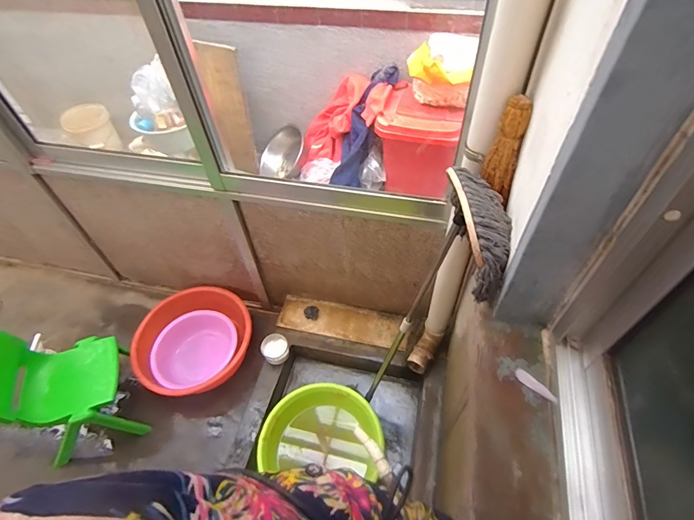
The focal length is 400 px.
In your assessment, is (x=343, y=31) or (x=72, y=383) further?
(x=343, y=31)

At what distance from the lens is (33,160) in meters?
1.383

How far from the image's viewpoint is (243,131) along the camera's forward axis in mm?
2092

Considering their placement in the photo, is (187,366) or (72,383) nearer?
(72,383)

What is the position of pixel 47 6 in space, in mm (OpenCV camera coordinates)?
(-1527, -1299, 2035)

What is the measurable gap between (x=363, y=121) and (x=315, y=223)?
708 millimetres

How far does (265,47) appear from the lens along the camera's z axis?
196.0cm

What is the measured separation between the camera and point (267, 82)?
2.067 m

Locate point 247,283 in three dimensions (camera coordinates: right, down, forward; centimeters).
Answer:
(-43.1, 10.0, 172.2)

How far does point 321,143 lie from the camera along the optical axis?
2064mm

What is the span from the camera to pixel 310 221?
1280mm

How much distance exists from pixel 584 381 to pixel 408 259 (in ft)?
2.410

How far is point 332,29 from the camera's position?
183.9 centimetres

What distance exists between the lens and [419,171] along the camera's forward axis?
5.643 ft

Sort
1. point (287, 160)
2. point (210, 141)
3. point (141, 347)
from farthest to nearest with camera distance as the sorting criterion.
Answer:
point (287, 160), point (141, 347), point (210, 141)

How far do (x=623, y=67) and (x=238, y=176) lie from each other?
1034 millimetres

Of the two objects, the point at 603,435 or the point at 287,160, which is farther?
the point at 287,160

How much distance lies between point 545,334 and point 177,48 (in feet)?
3.344

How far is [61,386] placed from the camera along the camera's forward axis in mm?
1378

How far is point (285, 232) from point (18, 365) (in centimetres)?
98.5

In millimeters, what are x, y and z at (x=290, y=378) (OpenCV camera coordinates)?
(-225, 474, 1597)

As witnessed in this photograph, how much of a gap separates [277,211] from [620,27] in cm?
104.5

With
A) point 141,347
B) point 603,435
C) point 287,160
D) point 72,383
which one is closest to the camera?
point 603,435
